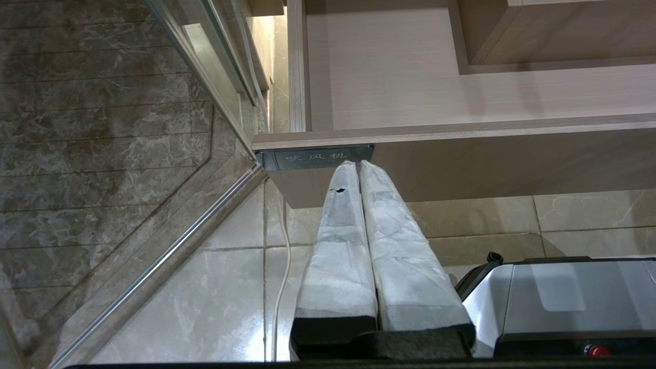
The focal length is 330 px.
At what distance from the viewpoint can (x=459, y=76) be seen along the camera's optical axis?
0.48 m

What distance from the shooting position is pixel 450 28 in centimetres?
49.4

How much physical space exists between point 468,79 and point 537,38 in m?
0.09

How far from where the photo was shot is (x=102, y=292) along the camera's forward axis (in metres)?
0.61

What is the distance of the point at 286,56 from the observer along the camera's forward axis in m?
0.76

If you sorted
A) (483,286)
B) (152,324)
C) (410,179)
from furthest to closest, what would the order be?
1. (152,324)
2. (483,286)
3. (410,179)

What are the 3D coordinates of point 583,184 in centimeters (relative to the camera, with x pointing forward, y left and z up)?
(38.9, -30.5, 0.1)

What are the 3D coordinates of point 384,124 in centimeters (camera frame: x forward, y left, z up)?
(45.9, -8.0, 8.4)

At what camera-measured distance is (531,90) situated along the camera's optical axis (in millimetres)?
471

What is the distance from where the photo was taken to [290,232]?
660mm

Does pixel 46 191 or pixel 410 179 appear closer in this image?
pixel 410 179

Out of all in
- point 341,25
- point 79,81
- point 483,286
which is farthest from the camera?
point 79,81

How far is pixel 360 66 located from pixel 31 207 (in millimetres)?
688

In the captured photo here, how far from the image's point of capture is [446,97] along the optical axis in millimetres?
468

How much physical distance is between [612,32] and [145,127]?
31.65 inches

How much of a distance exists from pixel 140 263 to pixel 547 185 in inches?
26.35

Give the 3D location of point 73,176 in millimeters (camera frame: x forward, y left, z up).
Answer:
(668, 509, 17)

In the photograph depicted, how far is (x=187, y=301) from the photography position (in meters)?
0.62

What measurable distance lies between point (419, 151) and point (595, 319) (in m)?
0.35

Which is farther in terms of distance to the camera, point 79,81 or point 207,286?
point 79,81

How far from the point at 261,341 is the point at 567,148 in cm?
55.4

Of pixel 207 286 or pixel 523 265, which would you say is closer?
pixel 523 265

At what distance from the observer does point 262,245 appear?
65.1cm
